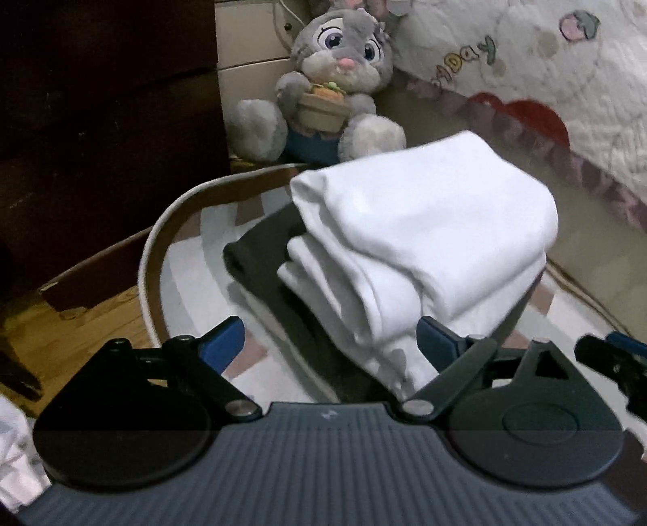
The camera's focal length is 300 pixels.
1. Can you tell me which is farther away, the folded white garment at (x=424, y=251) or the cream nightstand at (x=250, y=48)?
Probably the cream nightstand.
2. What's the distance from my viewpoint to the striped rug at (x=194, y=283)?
Its depth is about 15 in.
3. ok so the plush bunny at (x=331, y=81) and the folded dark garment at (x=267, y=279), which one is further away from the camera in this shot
It's the plush bunny.
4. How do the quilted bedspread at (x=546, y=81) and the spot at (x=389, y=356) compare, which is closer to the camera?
the spot at (x=389, y=356)
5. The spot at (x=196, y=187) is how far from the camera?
13 in.
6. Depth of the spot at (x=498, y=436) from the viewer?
Depth: 2 in.
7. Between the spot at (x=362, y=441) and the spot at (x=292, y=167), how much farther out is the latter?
Looks like 20 in.
